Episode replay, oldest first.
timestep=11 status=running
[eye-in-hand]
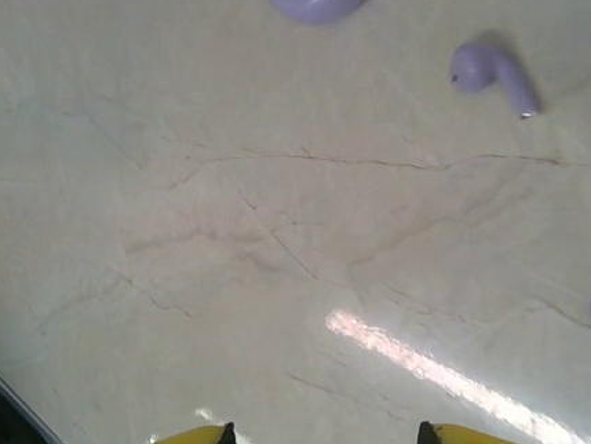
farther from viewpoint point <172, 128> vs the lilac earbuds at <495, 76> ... Point <172, 128>.
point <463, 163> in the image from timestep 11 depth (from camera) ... 187 millimetres.
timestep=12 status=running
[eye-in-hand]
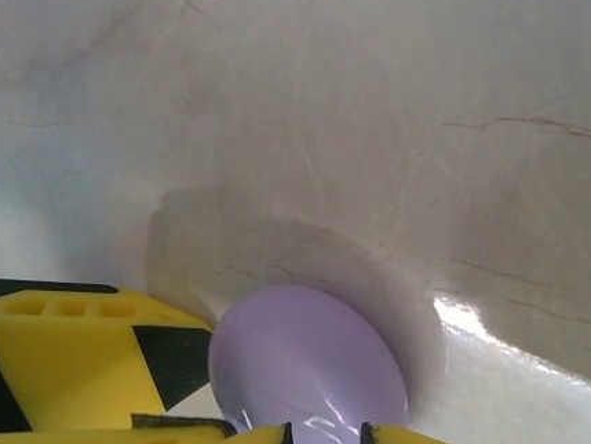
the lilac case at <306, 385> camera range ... 109 millimetres.
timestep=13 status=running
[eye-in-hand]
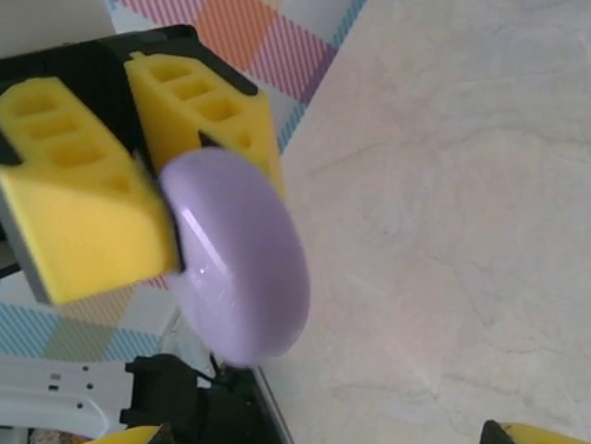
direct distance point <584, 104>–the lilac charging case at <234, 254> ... 357 millimetres.
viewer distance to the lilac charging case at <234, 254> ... 103 millimetres.
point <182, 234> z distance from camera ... 110 millimetres.
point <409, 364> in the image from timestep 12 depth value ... 115 millimetres.
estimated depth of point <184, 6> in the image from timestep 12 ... 121 millimetres.
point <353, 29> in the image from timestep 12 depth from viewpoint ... 98 millimetres.
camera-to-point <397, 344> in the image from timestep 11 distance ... 209 millimetres.
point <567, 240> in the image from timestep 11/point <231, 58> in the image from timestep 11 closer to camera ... Point <567, 240> in the image from timestep 11.
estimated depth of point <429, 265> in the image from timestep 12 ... 104 millimetres.
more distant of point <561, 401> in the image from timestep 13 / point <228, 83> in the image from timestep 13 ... Point <561, 401> in the image from timestep 13.
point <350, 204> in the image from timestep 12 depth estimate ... 111 millimetres.
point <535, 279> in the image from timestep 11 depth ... 174 millimetres.
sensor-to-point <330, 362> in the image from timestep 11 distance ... 230 millimetres.
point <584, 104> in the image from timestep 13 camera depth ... 374 millimetres.
